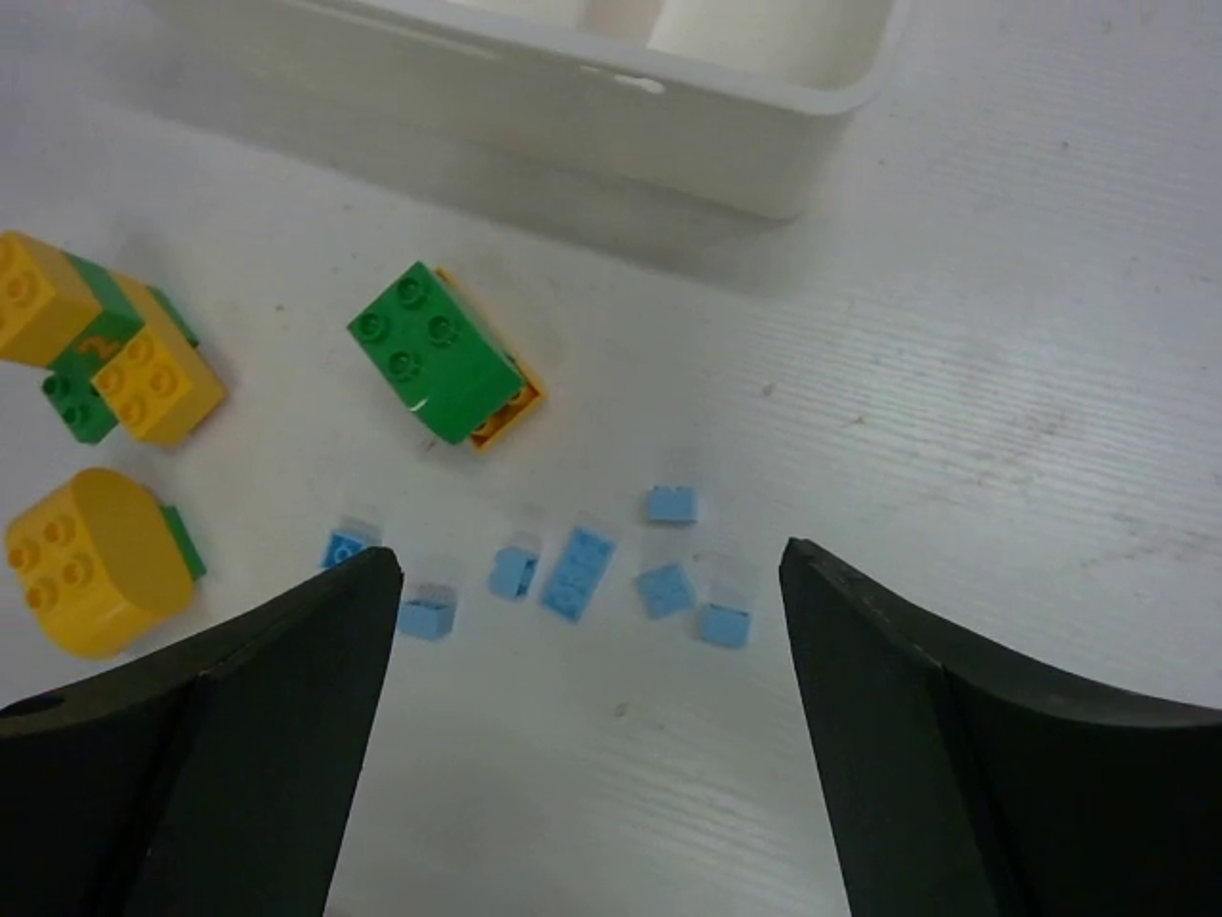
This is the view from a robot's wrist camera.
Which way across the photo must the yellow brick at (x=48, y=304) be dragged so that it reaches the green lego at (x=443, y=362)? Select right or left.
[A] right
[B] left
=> A
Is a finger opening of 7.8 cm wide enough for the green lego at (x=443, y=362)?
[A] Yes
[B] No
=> A
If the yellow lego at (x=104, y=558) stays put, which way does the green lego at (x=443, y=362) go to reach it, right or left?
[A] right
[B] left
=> B
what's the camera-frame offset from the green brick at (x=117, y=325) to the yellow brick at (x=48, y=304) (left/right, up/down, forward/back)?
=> 0.4 cm to the left; 0.2 cm up; 2.8 cm back
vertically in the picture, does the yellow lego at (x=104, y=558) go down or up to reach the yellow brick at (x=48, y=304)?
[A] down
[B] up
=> B
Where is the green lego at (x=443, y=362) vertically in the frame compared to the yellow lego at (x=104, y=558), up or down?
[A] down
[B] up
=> B
